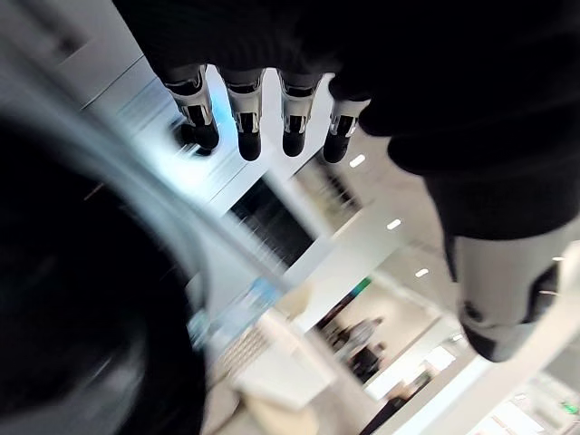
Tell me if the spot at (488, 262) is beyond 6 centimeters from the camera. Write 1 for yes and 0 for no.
1
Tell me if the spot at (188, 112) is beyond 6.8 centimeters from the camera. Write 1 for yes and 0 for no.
1
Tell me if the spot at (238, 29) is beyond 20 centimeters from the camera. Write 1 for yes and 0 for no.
0
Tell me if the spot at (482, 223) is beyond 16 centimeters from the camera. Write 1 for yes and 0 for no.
0
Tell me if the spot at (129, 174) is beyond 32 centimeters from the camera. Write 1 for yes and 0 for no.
0
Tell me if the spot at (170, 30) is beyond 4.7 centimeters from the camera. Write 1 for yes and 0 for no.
1
